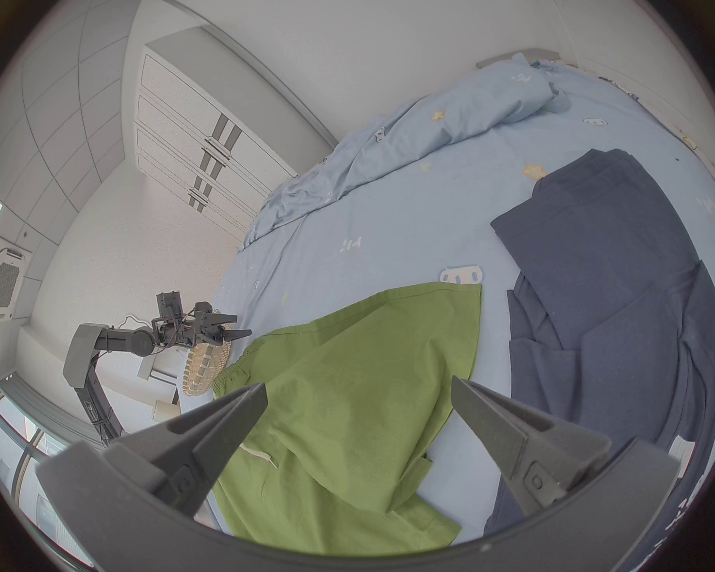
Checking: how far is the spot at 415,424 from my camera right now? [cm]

12.9 cm

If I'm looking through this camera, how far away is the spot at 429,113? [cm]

37.0 cm

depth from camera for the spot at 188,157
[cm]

114.7 cm

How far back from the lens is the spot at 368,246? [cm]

35.2 cm

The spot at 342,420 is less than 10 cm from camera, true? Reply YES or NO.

NO

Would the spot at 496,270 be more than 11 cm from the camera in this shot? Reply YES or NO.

YES

